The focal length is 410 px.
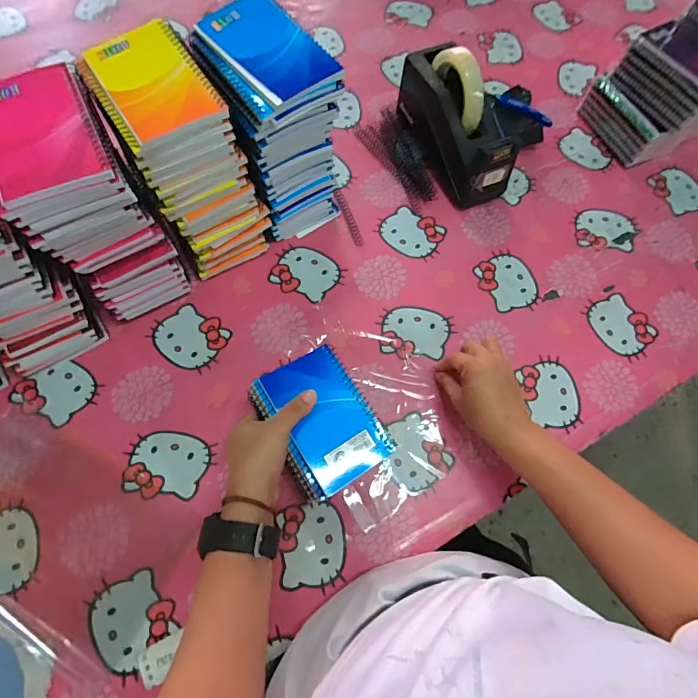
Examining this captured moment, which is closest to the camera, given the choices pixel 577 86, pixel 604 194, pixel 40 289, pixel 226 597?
pixel 226 597

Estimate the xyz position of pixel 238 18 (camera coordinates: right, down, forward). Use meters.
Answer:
(-0.106, -0.318, 0.393)

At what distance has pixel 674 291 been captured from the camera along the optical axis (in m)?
0.549

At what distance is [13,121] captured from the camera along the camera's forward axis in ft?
1.106

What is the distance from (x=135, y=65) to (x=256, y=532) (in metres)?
0.423

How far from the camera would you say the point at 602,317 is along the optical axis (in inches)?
20.73

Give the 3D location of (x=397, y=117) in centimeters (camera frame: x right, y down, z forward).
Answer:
(7.4, -35.3, 62.4)

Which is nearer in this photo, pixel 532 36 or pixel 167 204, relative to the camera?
pixel 167 204

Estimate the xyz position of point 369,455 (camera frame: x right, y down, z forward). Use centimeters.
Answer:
(2.0, 10.5, 40.1)

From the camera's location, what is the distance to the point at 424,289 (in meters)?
0.533

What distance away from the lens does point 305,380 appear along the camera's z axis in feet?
1.355

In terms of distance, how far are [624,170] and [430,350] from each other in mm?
425

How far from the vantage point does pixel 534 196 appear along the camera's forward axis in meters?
0.588

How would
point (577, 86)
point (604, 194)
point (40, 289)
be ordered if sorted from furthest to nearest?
point (577, 86)
point (604, 194)
point (40, 289)

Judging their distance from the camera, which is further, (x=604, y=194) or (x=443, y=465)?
(x=604, y=194)

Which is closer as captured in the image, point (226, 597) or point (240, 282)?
point (226, 597)

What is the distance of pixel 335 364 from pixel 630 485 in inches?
48.89

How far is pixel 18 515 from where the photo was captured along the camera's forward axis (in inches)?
16.52

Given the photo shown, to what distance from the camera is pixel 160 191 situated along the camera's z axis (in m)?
0.386

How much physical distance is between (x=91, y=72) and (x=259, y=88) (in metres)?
0.154

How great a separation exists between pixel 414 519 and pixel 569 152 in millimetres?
581

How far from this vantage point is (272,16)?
399 millimetres

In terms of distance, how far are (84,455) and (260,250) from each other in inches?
12.23
